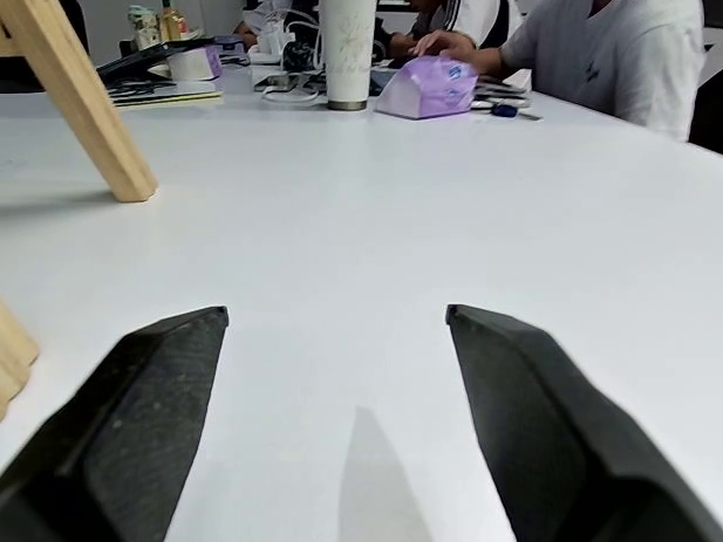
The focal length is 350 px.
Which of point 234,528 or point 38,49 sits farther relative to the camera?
point 38,49

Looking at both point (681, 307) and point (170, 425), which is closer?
point (170, 425)

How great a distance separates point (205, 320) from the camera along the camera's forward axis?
8.9cm

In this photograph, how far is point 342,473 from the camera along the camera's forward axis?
11.1 centimetres

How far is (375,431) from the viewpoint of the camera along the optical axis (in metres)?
0.123

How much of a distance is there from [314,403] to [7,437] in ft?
0.350

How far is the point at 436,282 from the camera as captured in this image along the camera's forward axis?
0.192 m

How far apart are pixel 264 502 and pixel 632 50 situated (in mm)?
844

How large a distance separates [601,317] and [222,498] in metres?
0.179

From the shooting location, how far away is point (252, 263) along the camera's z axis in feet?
0.664

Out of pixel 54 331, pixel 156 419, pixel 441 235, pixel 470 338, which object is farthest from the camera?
pixel 441 235

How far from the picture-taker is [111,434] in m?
0.052

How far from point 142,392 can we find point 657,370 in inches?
7.32

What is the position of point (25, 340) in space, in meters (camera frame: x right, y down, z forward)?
(-0.137, 0.028, 0.139)

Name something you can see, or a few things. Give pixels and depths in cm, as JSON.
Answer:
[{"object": "purple pouch", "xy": [430, 87], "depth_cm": 49.6}, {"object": "white tumbler", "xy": [348, 46], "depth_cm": 50.9}]

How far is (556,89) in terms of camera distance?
794 millimetres

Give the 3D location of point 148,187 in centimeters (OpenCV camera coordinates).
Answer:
(-16.0, -6.2, 26.8)

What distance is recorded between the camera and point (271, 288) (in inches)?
7.28
